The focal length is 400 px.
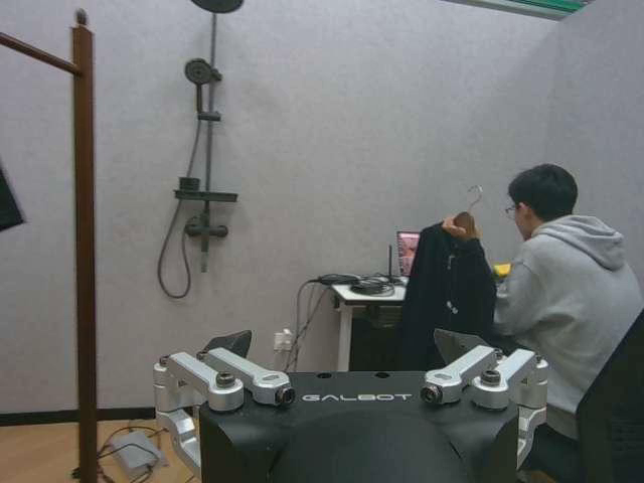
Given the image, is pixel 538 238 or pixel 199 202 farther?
pixel 199 202

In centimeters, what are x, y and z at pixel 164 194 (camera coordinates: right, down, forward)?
(-74.2, -24.7, 185.0)

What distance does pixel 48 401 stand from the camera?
185.3 cm

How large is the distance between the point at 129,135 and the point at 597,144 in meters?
2.196

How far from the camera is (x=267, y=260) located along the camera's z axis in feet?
6.478

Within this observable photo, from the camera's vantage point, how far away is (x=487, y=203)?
217.3 cm

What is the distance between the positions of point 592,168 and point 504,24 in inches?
34.85

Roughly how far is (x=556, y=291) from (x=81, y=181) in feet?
4.291

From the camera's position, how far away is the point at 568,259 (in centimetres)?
110.6

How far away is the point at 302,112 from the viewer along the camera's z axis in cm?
193.0

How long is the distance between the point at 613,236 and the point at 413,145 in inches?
43.92

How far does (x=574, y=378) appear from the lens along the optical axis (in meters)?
1.104

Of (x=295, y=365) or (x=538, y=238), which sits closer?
(x=538, y=238)

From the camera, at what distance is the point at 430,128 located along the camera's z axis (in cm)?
206.4

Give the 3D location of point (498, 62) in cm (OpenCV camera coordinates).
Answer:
(93.4, -98.5, 209.9)

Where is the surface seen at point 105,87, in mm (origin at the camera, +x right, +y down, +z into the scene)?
(-972, -716, 1755)

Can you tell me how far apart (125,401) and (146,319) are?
424 millimetres

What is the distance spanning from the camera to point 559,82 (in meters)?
2.125

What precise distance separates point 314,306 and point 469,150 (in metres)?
1.170

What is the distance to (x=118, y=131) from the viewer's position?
1.785 metres

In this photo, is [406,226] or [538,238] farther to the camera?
[406,226]
